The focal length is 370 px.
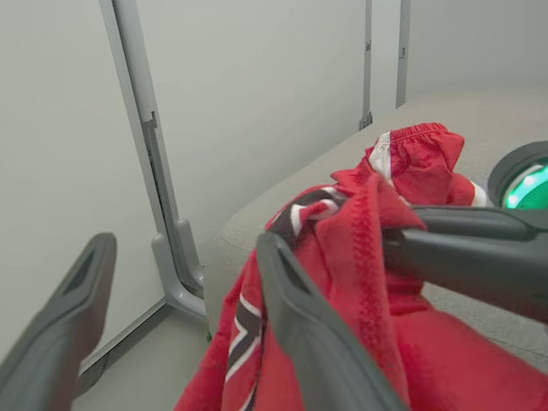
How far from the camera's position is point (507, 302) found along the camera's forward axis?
5.44 inches

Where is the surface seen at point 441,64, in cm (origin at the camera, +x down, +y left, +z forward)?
(-45.2, -52.9, 131.5)

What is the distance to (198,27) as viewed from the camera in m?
0.795

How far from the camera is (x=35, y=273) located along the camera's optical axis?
1.900ft

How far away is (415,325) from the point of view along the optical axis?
0.426 ft

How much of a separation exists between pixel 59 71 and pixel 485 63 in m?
1.207

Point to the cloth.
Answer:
[468,409]

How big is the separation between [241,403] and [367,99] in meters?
1.537

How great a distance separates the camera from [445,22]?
125.9 cm

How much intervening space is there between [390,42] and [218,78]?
0.762 meters

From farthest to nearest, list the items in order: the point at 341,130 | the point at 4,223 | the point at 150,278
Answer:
the point at 341,130 → the point at 150,278 → the point at 4,223

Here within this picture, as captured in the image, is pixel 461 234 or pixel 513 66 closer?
pixel 461 234

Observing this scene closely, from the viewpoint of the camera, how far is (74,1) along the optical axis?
0.560 meters

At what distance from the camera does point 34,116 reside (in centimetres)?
53.6

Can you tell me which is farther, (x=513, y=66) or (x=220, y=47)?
(x=513, y=66)

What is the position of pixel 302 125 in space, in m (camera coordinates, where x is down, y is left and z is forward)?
(-0.256, -0.088, 1.237)

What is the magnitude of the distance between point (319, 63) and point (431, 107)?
391 millimetres

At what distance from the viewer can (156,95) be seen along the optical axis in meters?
0.738
